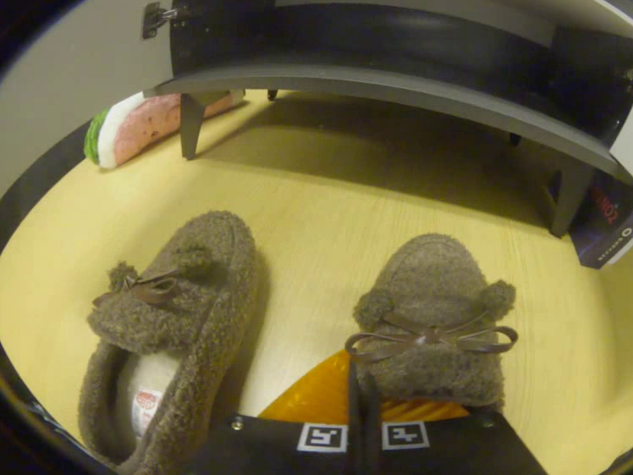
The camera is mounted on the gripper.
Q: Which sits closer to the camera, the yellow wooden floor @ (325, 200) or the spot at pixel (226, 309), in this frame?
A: spot at pixel (226, 309)
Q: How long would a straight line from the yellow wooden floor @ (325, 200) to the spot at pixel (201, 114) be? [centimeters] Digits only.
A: 19.6
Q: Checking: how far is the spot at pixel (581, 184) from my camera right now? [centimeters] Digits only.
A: 16.6
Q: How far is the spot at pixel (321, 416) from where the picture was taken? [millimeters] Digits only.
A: 80
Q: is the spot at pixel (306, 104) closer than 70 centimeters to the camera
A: Yes
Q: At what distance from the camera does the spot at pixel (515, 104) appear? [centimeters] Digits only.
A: 17.4
